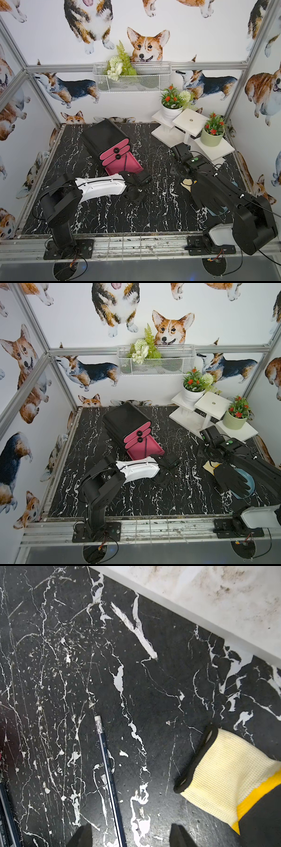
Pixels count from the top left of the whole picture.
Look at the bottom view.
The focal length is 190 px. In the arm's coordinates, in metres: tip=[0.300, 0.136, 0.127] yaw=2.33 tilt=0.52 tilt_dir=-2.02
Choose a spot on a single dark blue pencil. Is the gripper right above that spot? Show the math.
Single dark blue pencil: pixel (112, 789)
Where the gripper would land: (154, 779)
Error right in the picture ≈ -0.046 m
Error up in the picture ≈ -0.012 m
Picture right, in the arm's axes = (cos(yaw), sin(yaw)) = (cos(2.33), sin(2.33)) = (-0.688, 0.725)
Picture up, in the arm's axes = (-sin(yaw), cos(yaw)) = (-0.725, -0.688)
Move = error right · picture right + error up · picture up = -0.046 · (-0.688, 0.725) + (-0.012) · (-0.725, -0.688) = (0.040, -0.025) m
Goal = tip + move = (0.300, 0.136) + (0.040, -0.025) = (0.340, 0.111) m
Length of the move = √(0.040² + (-0.025)²) = 0.047 m
Lined up (within 0.02 m)? 0.047 ≥ 0.02, so no
